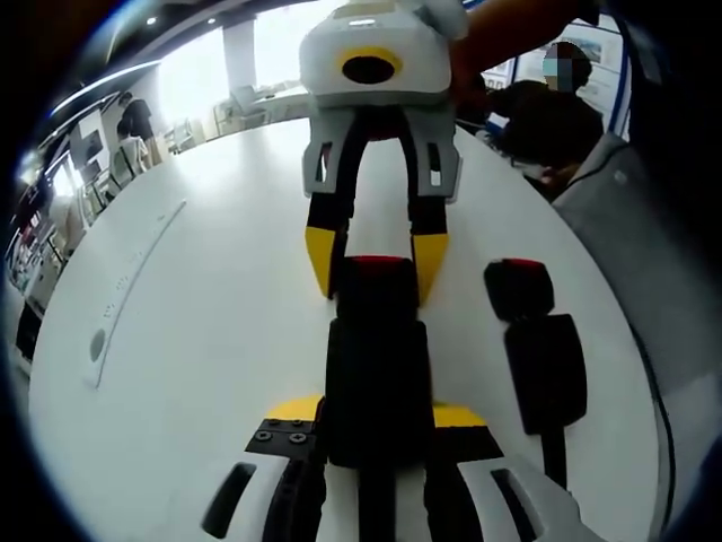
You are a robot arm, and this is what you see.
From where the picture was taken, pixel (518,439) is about 0.110 m away.
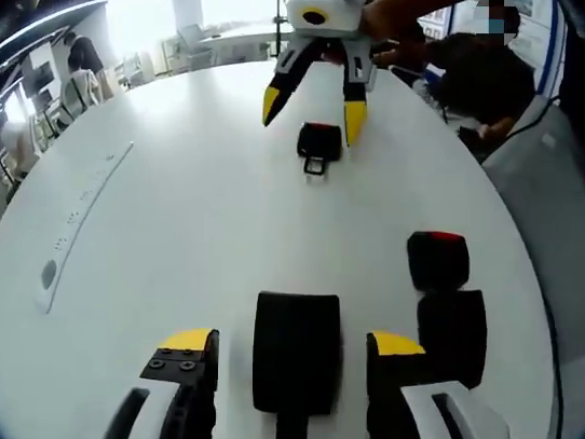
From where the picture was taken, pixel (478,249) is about 0.175 m away.
